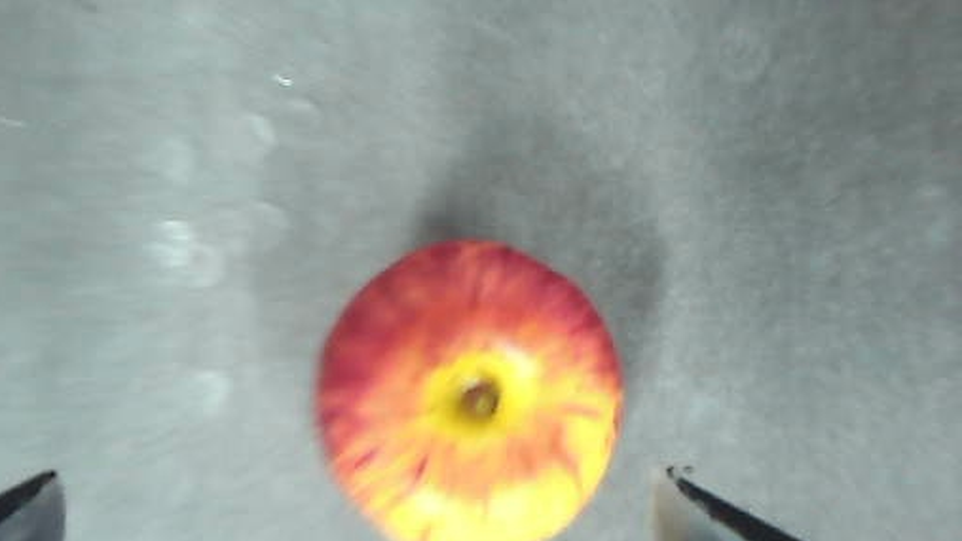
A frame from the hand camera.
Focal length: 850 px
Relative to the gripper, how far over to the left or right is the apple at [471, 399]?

Right by 0.9 inches.

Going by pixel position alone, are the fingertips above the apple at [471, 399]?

No.

